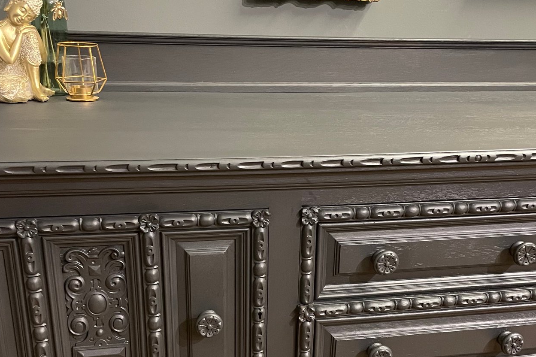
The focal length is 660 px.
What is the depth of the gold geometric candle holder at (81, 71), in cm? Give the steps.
Edge pixels: (81, 41), (81, 101)
Actual size ≈ 12.9 cm
Size in pixels = 101 - 41 = 60 px
Distance = focal length · actual size / size in pixels = 660 · 12.9 / 60 = 141.9 cm
